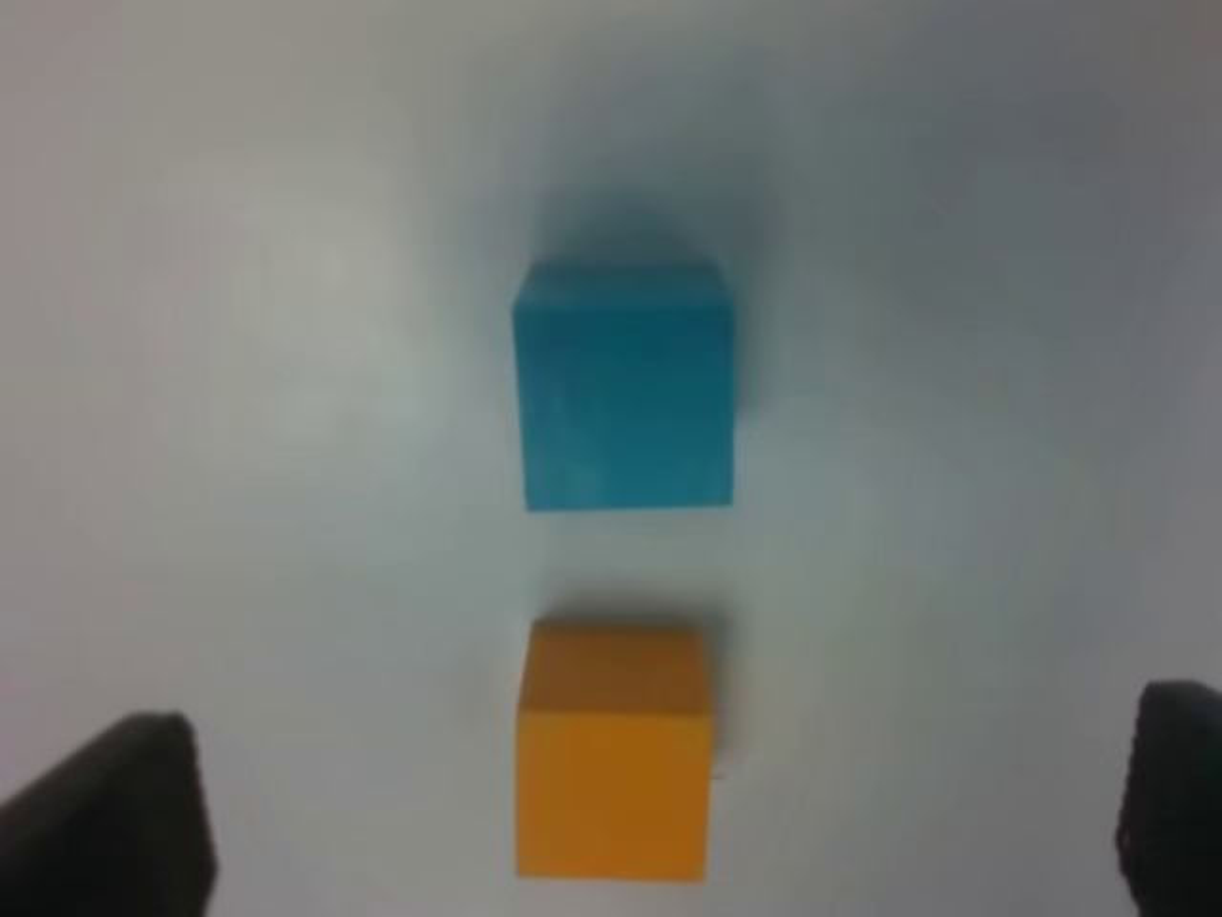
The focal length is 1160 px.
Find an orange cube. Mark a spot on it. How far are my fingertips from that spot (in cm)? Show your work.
Where the fingertips would meet: pixel (639, 749), depth ≈ 12.0 cm
Orange cube: pixel (617, 705), depth ≈ 24.1 cm
Ahead = object depth − fingertip depth = 24.1 − 12.0 = 12.1 cm
Right of the fingertips ≈ -0.2 cm
Down from the fingertips ≈ 2.1 cm
Straight-line distance = √(ahead² + right² + down²) = √(12.1² + (-0.2)² + 2.1²) = 12.3 cm
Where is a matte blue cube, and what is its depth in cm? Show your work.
Position in the image: (625, 348)
Opposite edges: (518, 387), (734, 387)
Apparent span = 734 − 518 = 216 px
Actual span ≈ 4.0 cm
Distance = focal length × actual span ÷ apparent span = 1160 × 4.0 ÷ 216 = 21.5 cm
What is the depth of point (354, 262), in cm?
25.0
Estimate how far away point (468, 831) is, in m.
0.293
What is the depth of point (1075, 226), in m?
0.250
